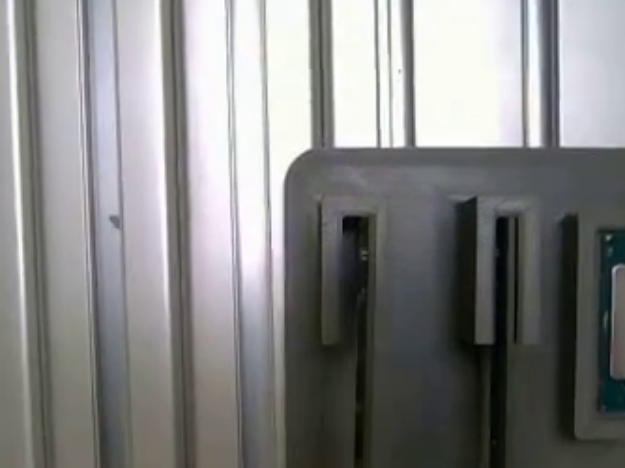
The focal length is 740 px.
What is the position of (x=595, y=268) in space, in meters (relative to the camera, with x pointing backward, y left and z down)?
(-0.185, -0.071, 0.009)

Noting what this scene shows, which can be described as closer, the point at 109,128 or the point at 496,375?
the point at 496,375

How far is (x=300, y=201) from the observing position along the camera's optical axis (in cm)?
19.5

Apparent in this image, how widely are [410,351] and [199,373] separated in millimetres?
59

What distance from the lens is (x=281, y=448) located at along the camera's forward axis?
0.641ft

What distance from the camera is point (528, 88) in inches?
8.17

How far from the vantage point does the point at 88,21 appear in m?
0.210

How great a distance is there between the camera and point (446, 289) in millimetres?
193

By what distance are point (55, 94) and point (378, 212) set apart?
0.095 meters

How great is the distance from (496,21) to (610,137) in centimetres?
4.4

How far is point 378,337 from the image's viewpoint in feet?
0.631

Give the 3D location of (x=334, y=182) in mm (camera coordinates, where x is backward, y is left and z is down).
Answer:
(-195, -6, -13)

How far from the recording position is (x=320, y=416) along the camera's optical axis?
192 mm

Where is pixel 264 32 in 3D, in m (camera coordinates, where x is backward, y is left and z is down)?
(-0.209, 0.013, -0.055)

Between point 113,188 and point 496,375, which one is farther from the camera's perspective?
point 113,188

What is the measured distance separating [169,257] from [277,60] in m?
0.061

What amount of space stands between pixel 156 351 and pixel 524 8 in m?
0.138

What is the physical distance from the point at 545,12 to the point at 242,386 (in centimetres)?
13.3

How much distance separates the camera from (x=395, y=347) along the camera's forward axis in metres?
0.192

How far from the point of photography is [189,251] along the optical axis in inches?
8.07

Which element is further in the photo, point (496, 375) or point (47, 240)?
point (47, 240)
